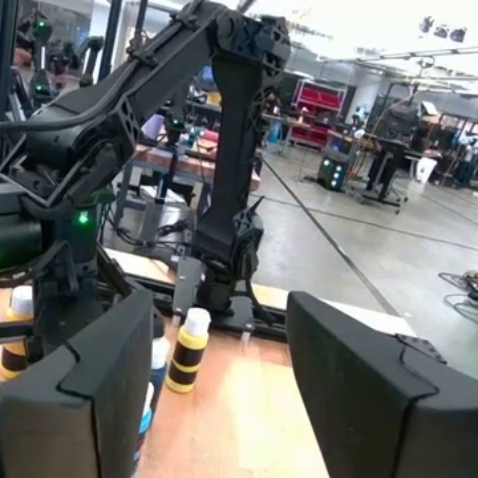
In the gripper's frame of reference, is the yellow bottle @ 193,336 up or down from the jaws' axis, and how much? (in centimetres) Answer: The gripper should go 22 cm down.
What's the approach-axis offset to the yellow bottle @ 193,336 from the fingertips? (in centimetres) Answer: The yellow bottle @ 193,336 is 31 cm ahead.
